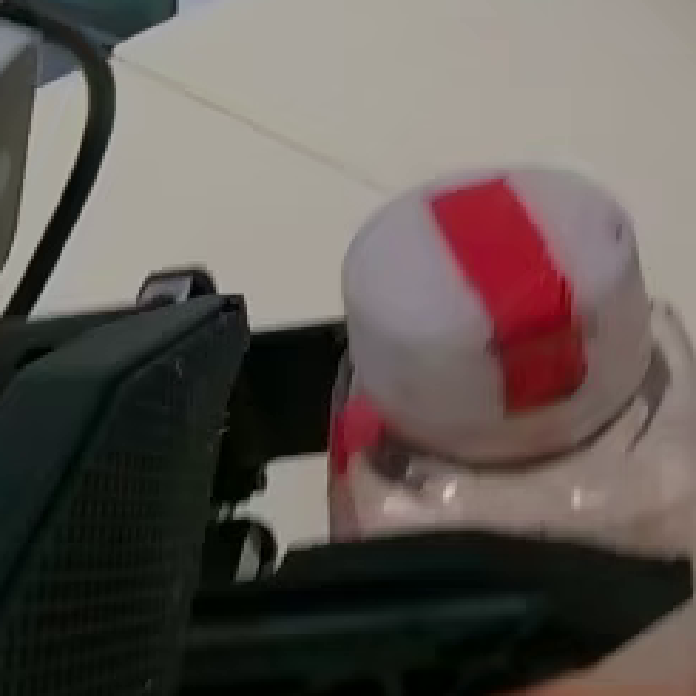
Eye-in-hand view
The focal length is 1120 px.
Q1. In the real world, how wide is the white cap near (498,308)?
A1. 3.4 cm

